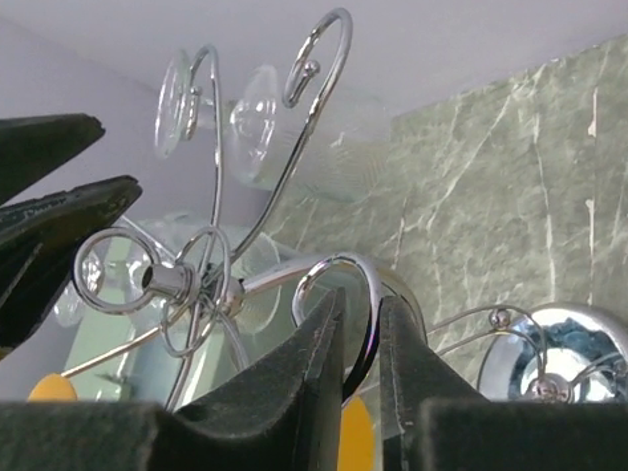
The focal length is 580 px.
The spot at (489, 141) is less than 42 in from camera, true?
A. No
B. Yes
B
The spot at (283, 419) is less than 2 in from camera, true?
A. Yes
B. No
B
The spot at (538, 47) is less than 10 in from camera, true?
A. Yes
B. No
B
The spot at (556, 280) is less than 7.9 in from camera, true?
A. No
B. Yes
A
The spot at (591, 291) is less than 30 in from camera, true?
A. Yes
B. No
A
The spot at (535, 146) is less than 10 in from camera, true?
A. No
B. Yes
A
